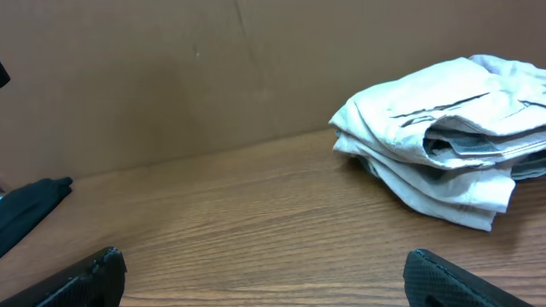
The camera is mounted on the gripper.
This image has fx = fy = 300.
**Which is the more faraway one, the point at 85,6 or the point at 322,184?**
point at 85,6

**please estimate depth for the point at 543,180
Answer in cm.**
34.3

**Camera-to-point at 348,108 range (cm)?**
42.6

